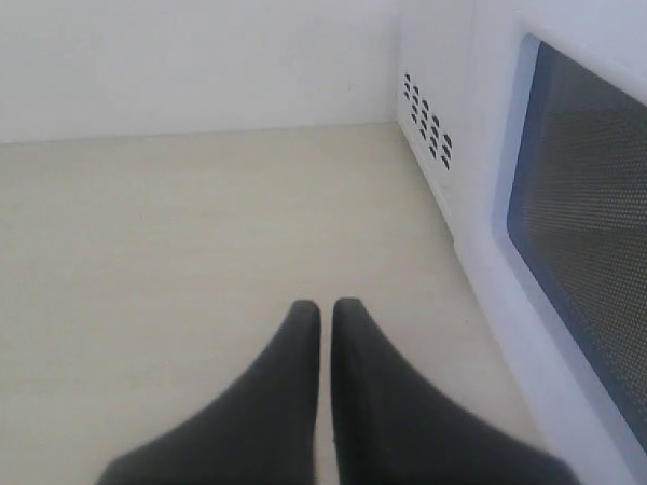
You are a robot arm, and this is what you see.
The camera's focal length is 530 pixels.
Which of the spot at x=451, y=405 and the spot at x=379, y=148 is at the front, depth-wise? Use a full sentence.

Comparing how far the spot at x=451, y=405 and the spot at x=379, y=148 are from the camera, the nearer is the spot at x=451, y=405.

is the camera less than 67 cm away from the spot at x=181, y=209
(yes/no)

Yes

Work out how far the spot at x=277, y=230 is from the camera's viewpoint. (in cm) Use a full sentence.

The spot at x=277, y=230 is at a depth of 48.0 cm.

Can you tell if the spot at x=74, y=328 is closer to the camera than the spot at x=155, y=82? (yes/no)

Yes

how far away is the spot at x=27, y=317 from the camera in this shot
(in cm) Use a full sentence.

In camera coordinates, the spot at x=27, y=317 has a depth of 40.2 cm.

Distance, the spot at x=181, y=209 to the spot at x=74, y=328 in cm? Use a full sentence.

The distance of the spot at x=181, y=209 from the spot at x=74, y=328 is about 16.1 cm.

